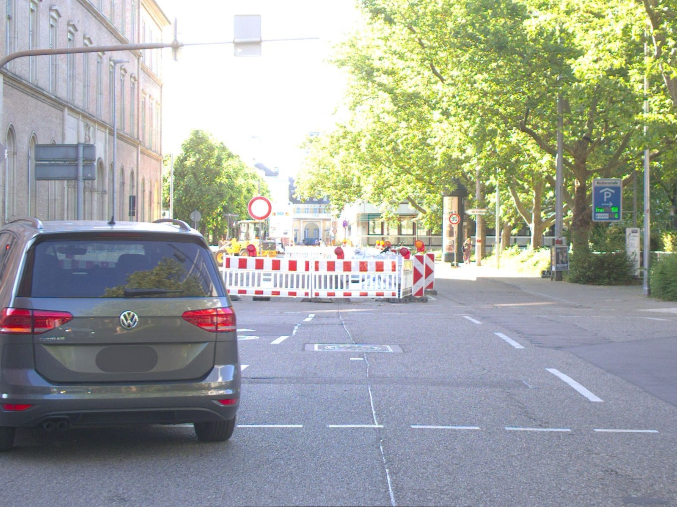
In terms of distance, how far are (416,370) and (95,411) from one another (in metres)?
7.25

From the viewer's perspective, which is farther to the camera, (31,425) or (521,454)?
(521,454)

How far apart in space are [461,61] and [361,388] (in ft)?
138

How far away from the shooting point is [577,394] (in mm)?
13858

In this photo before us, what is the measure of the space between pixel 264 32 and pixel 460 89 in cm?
2656

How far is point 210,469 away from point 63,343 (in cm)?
125

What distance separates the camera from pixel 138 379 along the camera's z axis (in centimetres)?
925

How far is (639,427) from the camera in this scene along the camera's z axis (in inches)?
460

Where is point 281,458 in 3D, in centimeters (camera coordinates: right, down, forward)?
(-39, 138, 978)

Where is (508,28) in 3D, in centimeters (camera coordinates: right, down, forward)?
(557, -732, 4740)

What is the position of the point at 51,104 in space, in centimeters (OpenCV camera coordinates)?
(-891, -458, 4500)

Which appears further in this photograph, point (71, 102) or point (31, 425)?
point (71, 102)

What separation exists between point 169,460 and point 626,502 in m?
3.09

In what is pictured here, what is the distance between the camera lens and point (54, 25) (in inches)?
1788

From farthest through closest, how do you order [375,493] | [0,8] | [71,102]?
[71,102] → [0,8] → [375,493]

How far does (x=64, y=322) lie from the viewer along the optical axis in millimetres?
9153

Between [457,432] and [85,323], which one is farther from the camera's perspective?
[457,432]

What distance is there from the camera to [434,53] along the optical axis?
56265 mm

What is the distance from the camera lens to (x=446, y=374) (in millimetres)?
15383

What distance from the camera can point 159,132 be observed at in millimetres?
74503

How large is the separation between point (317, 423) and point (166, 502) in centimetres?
344

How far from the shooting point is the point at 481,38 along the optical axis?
48717mm

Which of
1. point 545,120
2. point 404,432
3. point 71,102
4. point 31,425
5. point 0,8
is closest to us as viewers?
point 31,425
